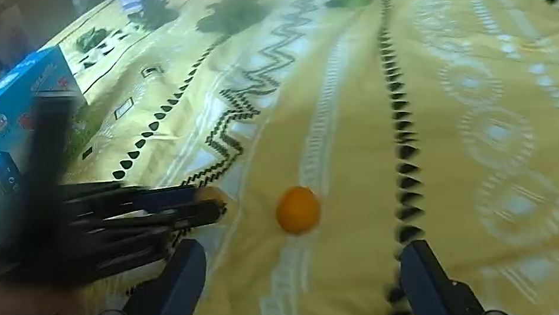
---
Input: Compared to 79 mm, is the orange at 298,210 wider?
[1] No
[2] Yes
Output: [1] No
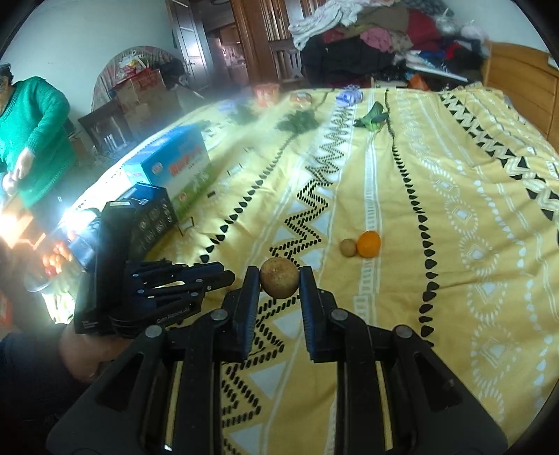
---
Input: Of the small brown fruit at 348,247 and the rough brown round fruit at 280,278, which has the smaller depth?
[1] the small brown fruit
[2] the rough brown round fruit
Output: [2] the rough brown round fruit
